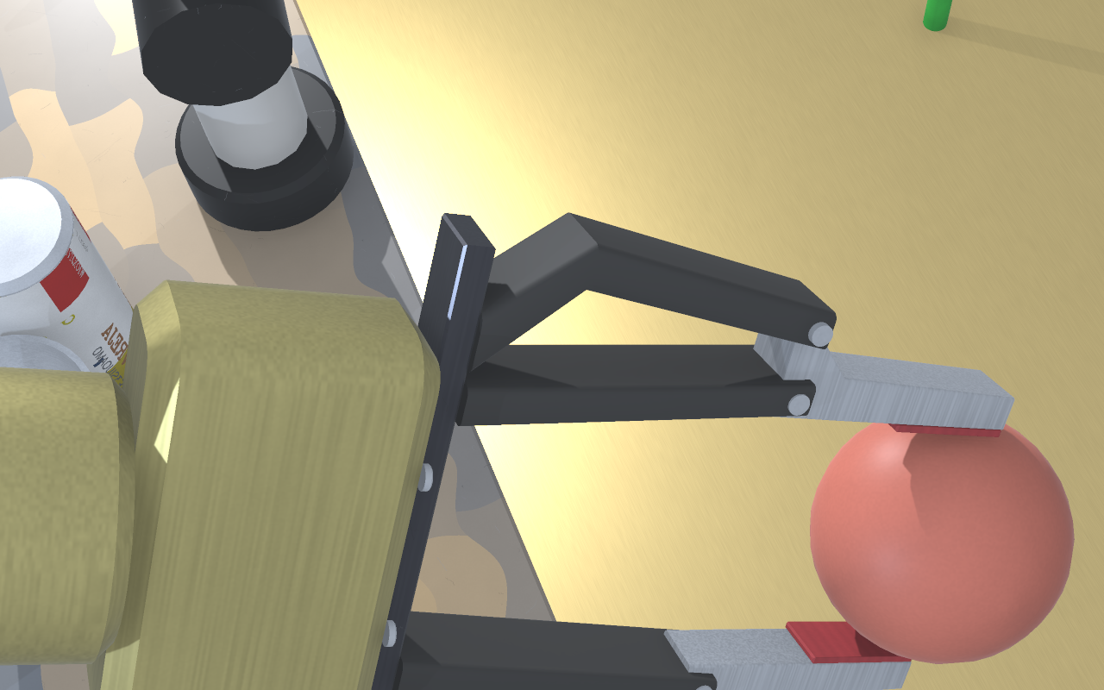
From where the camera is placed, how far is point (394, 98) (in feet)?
6.038

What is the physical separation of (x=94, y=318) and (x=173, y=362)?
0.526m

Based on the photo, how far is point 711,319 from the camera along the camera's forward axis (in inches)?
11.29

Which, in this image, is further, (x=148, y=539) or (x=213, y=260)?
(x=213, y=260)

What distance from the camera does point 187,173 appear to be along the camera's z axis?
83.0 centimetres

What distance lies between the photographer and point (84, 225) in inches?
33.78

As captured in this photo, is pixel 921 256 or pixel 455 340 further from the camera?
pixel 921 256

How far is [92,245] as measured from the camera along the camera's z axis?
2.444 ft

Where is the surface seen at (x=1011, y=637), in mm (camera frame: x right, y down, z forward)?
(97, 62, 327)

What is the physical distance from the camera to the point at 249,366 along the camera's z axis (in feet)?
0.831

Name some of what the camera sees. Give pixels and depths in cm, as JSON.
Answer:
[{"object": "can", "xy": [58, 279], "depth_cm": 71.1}]

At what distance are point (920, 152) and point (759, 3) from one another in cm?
28.2

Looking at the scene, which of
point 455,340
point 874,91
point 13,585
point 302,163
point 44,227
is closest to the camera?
point 13,585

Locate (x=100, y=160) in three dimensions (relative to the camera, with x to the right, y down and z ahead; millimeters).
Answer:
(-256, -104, 879)

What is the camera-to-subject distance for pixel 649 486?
1.581 metres

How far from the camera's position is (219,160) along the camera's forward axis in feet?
2.722

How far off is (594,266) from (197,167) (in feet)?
1.952

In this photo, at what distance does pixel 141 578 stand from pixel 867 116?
1606 mm
